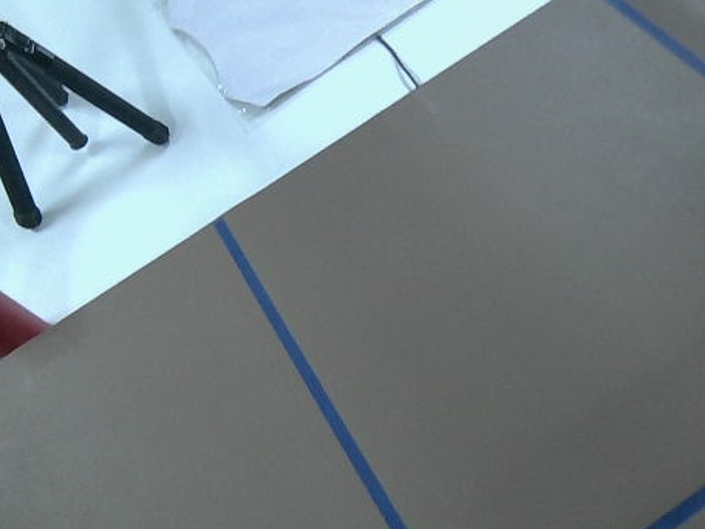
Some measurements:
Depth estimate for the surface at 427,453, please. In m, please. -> about 0.496 m
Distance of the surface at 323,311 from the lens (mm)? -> about 573 mm
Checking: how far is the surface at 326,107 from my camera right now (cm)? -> about 81.5 cm
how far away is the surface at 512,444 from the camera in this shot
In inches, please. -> about 19.1 in
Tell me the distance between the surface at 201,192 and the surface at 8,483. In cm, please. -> about 35.7 cm
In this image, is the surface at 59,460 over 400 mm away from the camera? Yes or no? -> yes
